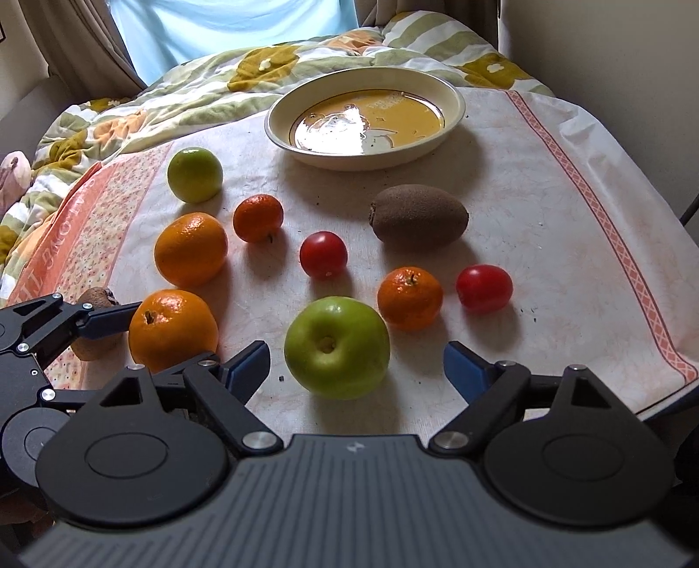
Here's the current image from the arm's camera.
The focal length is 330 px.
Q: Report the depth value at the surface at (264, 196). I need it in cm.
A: 22.9 centimetres
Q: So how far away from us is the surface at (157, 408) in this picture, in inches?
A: 2.4 inches
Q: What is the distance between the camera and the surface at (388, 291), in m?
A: 0.179 metres
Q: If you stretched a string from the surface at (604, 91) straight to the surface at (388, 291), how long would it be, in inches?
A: 37.3 inches
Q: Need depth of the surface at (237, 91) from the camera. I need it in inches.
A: 33.5 inches
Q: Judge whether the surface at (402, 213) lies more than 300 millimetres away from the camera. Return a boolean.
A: false
